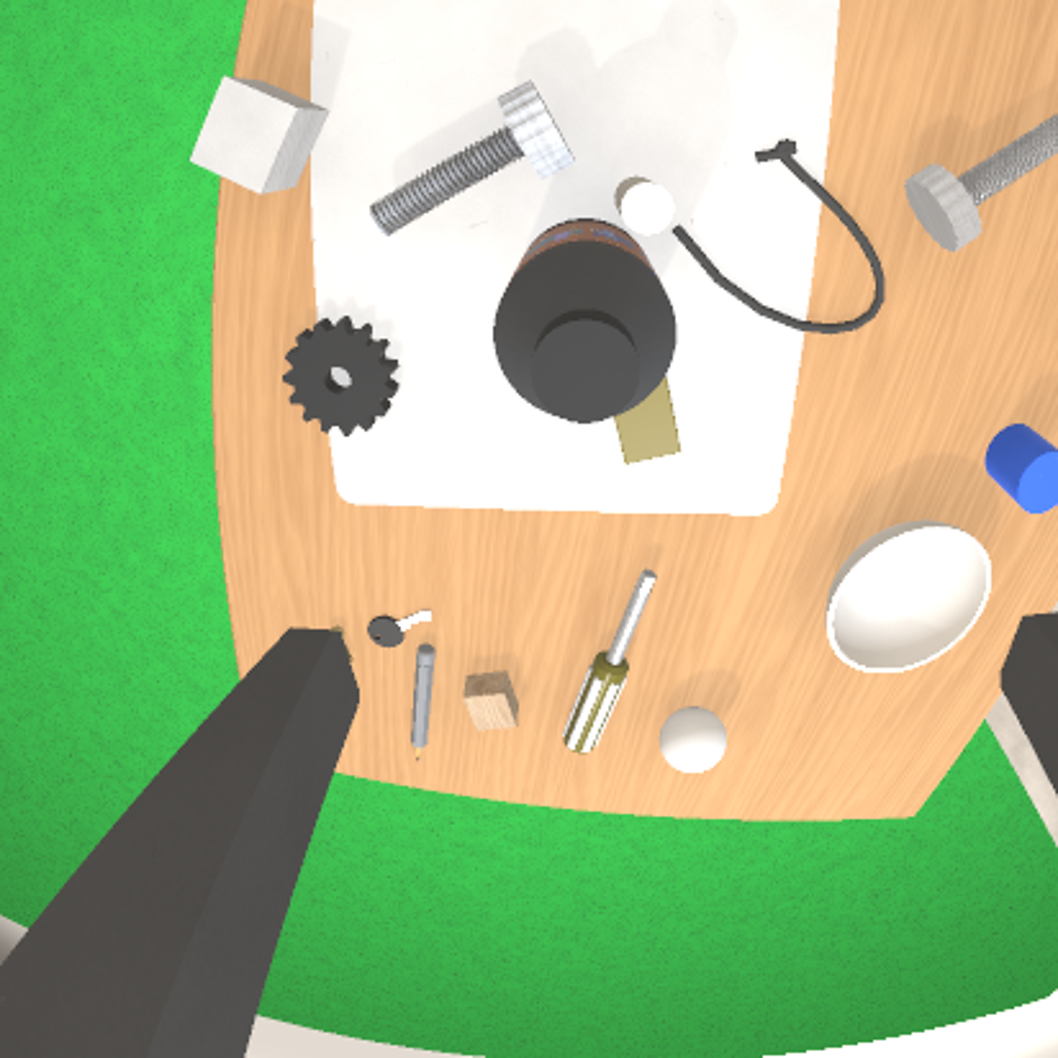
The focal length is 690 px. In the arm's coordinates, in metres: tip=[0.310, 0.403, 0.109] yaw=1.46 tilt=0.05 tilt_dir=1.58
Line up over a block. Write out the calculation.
Block: pixel (648, 427)
Going straight down, the gripper lands at: (634, 377)
Gap right in the image ≈ 0.014 m
Gap up in the image ≈ -0.060 m
Image right, in the arm's axes = (cos(yaw), sin(yaw)) = (cos(1.46), sin(1.46)) = (0.111, 0.994)
Image up, in the arm's axes = (-sin(yaw), cos(yaw)) = (-0.994, 0.111)
Move = gap right · image right + gap up · image up = 0.014 · (0.111, 0.994) + (-0.060) · (-0.994, 0.111) = (0.061, 0.007) m
New position = tip + move = (0.310, 0.403) + (0.061, 0.007) = (0.371, 0.410) m
Length of the move = √(0.061² + 0.007²) = 0.061 m
Already lined up (within 0.02 m)? 0.061 ≥ 0.02, so no
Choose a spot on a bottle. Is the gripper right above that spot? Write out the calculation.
Bottle: pixel (584, 340)
Going straight down, the gripper lands at: (634, 377)
Gap right in the image ≈ -0.013 m
Gap up in the image ≈ 0.012 m
Image right, in the arm's axes = (cos(yaw), sin(yaw)) = (cos(1.46), sin(1.46)) = (0.111, 0.994)
Image up, in the arm's axes = (-sin(yaw), cos(yaw)) = (-0.994, 0.111)
Move = gap right · image right + gap up · image up = -0.013 · (0.111, 0.994) + 0.012 · (-0.994, 0.111) = (-0.013, -0.012) m
New position = tip + move = (0.310, 0.403) + (-0.013, -0.012) = (0.297, 0.391) m
Length of the move = √((-0.013)² + (-0.012)²) = 0.018 m
Lined up (within 0.02 m)? 0.018 < 0.02, so yes
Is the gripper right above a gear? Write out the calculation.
Gear: pixel (358, 365)
Going straight down, the gripper lands at: (634, 377)
Gap right in the image ≈ -0.117 m
Gap up in the image ≈ -0.027 m
Image right, in the arm's axes = (cos(yaw), sin(yaw)) = (cos(1.46), sin(1.46)) = (0.111, 0.994)
Image up, in the arm's axes = (-sin(yaw), cos(yaw)) = (-0.994, 0.111)
Move = gap right · image right + gap up · image up = -0.117 · (0.111, 0.994) + (-0.027) · (-0.994, 0.111) = (0.014, -0.119) m
New position = tip + move = (0.310, 0.403) + (0.014, -0.119) = (0.324, 0.284) m
Length of the move = √(0.014² + (-0.119)²) = 0.120 m
Lined up (within 0.02 m)? 0.120 ≥ 0.02, so no
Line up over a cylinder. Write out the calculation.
Cylinder: pixel (643, 204)
Going straight down, the gripper lands at: (634, 377)
Gap right in the image ≈ 0.008 m
Gap up in the image ≈ 0.042 m
Image right, in the arm's axes = (cos(yaw), sin(yaw)) = (cos(1.46), sin(1.46)) = (0.111, 0.994)
Image up, in the arm's axes = (-sin(yaw), cos(yaw)) = (-0.994, 0.111)
Move = gap right · image right + gap up · image up = 0.008 · (0.111, 0.994) + 0.042 · (-0.994, 0.111) = (-0.041, 0.013) m
New position = tip + move = (0.310, 0.403) + (-0.041, 0.013) = (0.269, 0.416) m
Length of the move = √((-0.041)² + 0.013²) = 0.043 m
Already lined up (within 0.02 m)? 0.043 ≥ 0.02, so no
